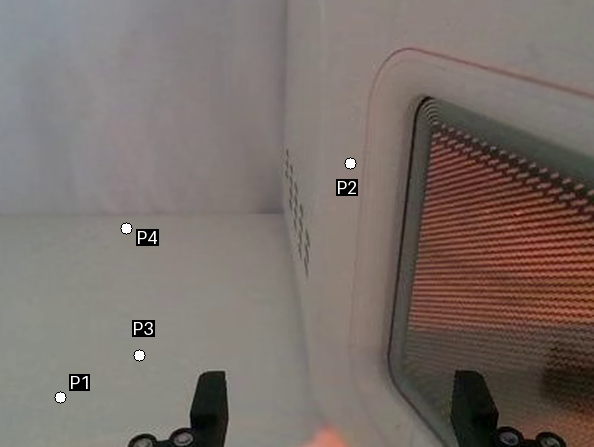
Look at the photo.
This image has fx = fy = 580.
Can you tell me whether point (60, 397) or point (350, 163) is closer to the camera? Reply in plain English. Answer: Point (350, 163) is the nearer one.
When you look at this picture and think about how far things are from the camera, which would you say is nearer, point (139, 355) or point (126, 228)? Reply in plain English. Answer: Point (139, 355) is closest.
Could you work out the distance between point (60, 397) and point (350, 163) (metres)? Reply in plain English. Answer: About 0.236 metres.
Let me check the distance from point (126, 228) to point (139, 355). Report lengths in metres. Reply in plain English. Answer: That's roughly 0.183 metres.
